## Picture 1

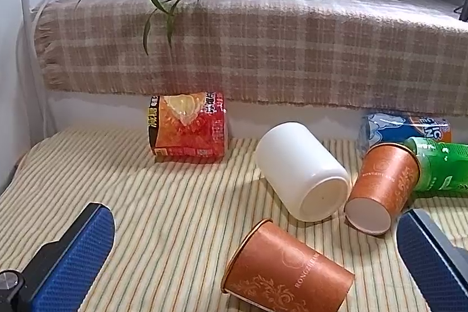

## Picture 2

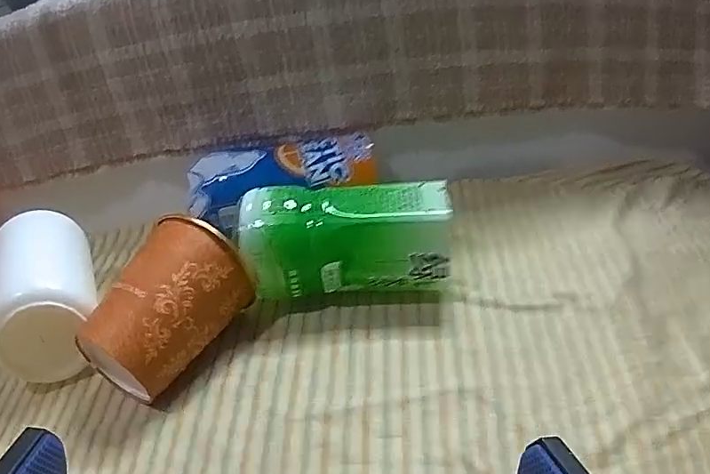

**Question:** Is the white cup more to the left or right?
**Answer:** left

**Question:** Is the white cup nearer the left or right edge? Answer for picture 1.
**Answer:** right

